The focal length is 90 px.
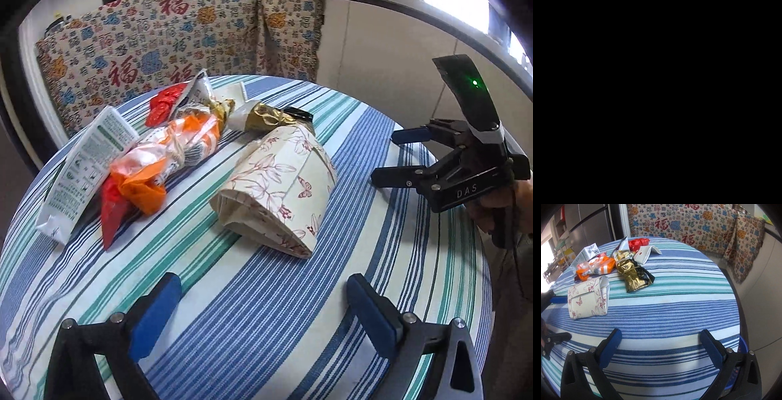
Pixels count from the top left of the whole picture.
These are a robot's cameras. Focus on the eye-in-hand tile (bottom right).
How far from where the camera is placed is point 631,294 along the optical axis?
15.0 centimetres

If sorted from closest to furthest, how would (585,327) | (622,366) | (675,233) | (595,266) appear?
(622,366)
(585,327)
(595,266)
(675,233)

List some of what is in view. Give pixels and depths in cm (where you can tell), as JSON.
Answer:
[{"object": "folded white packet", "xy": [645, 253], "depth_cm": 20.1}, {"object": "gold-and-black wrapper", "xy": [634, 276], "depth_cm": 14.8}, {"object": "orange wrapper", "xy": [596, 267], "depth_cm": 16.5}, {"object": "floral paper packet", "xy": [587, 299], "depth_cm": 11.2}, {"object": "patterned cloth", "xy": [691, 226], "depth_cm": 55.1}, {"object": "grey fridge", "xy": [590, 226]}]

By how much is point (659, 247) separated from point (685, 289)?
202 mm

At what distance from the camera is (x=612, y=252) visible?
0.610ft

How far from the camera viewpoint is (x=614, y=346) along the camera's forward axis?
8.5 centimetres

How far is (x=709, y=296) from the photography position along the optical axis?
0.488 feet

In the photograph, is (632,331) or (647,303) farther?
(647,303)

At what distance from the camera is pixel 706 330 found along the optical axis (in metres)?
0.099

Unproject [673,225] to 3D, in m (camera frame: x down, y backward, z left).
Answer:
(-0.663, -0.578, -0.107)

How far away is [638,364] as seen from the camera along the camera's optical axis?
8.9 cm

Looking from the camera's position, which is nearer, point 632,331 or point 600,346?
point 600,346

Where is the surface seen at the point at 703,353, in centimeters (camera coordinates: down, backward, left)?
(6.3, -9.6, -5.5)

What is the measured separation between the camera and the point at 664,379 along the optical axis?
0.261 feet

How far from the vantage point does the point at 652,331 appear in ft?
0.376

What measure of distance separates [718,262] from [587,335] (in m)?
1.109

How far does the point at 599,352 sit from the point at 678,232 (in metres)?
0.898

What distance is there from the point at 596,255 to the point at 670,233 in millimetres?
721
